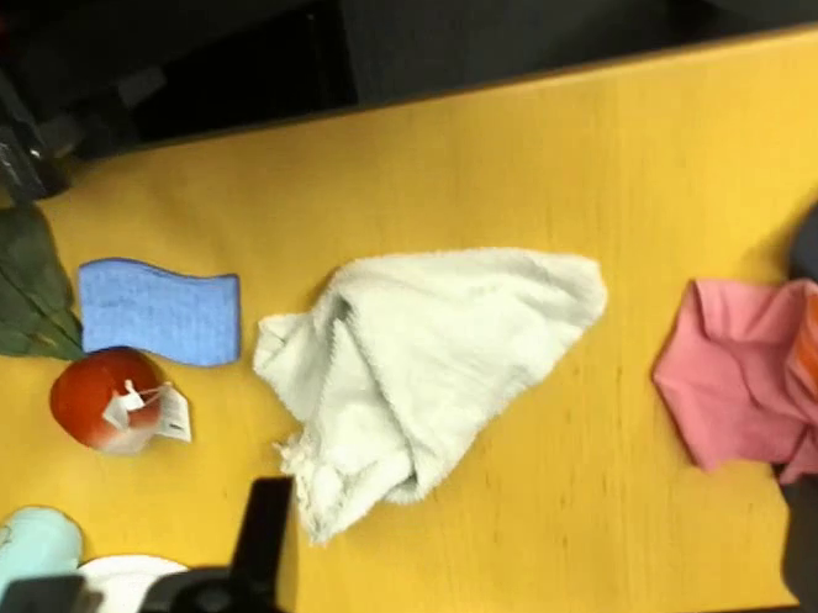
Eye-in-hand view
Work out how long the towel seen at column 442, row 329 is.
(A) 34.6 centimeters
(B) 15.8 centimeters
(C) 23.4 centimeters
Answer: C
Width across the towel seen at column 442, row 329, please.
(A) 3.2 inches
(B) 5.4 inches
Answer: B
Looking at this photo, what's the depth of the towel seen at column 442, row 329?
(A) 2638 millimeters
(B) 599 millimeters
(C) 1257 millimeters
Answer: B
